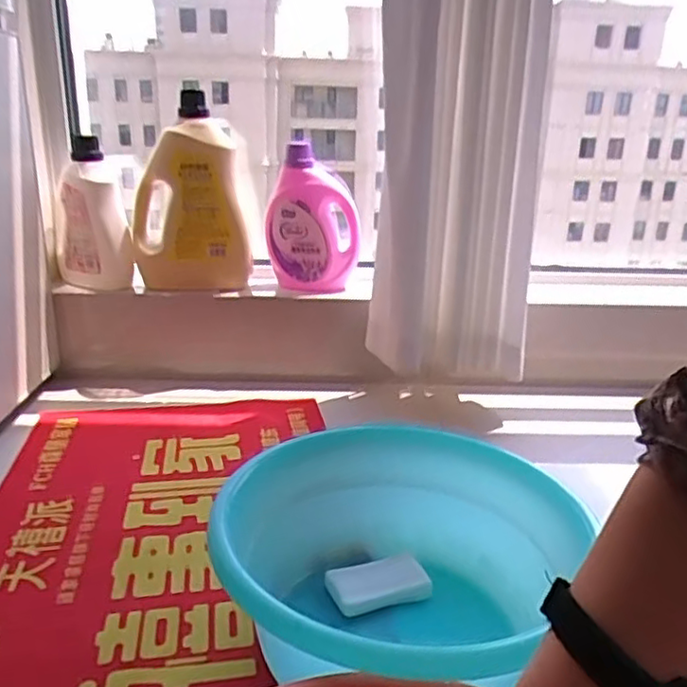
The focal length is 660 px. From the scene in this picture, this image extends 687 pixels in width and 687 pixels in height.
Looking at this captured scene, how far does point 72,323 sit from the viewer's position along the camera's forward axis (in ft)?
4.68

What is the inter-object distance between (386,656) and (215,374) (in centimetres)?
107.3

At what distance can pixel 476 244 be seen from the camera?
1.15 meters

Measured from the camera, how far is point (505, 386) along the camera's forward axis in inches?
54.34

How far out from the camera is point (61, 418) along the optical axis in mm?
1226

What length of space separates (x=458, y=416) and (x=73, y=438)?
2.345ft

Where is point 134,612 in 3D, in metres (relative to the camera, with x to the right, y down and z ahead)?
(-0.231, 0.298, 0.728)

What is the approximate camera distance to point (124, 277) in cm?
144.5

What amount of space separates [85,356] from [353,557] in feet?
3.06

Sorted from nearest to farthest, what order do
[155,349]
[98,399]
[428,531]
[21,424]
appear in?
[428,531] < [21,424] < [98,399] < [155,349]

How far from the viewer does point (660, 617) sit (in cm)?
30.2

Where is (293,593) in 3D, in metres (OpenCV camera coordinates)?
(-0.055, 0.276, 0.723)

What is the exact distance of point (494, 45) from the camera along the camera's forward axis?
1012 mm

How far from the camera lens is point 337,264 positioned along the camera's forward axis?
1.34 meters

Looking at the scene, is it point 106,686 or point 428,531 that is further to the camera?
point 428,531

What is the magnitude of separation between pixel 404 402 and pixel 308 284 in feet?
1.04

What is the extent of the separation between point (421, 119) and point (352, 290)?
1.469 ft

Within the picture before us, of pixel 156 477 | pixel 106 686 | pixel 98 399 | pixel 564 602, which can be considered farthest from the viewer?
pixel 98 399

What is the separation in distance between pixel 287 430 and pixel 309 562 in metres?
0.47

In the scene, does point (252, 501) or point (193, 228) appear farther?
point (193, 228)

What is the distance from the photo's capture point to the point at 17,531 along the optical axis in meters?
0.87

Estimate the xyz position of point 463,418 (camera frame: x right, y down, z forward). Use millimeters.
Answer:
(234, 147, 1285)

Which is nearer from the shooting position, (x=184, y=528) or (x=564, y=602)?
(x=564, y=602)
